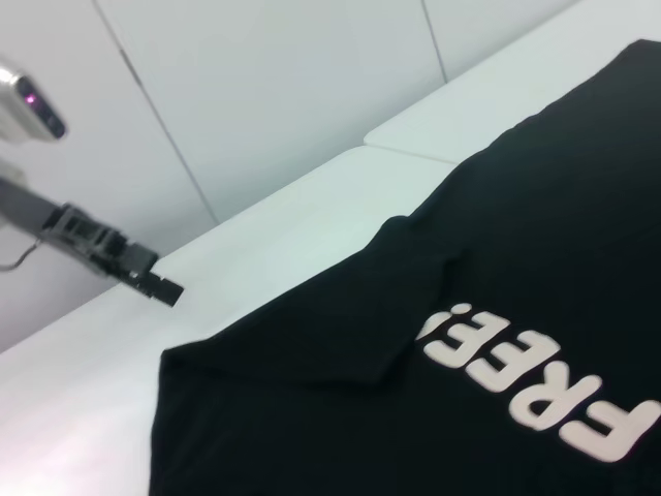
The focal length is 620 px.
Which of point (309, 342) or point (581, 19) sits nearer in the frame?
point (309, 342)

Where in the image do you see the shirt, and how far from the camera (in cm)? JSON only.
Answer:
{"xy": [341, 414], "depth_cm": 40.1}

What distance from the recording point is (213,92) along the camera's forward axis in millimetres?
804

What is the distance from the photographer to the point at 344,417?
1.302 feet

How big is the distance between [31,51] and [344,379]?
0.545 m

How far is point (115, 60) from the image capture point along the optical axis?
747mm

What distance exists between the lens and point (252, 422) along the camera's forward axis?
0.424m

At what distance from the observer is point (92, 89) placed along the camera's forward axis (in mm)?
747

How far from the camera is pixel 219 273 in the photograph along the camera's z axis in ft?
2.161

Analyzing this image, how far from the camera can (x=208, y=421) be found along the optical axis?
17.40 inches

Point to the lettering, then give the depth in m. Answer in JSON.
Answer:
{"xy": [547, 383], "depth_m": 0.359}

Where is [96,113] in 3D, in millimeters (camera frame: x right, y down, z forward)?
(-288, -163, 756)

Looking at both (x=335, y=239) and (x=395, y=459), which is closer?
(x=395, y=459)

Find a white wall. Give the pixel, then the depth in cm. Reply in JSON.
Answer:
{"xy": [270, 93], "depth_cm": 83.5}

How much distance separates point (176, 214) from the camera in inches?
32.71

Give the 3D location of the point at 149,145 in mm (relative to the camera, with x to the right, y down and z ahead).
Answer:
(-236, -131, 792)

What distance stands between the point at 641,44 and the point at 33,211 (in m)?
0.681

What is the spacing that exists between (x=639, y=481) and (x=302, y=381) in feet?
0.733

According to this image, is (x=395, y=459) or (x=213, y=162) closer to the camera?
(x=395, y=459)

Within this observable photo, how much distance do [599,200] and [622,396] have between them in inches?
8.38
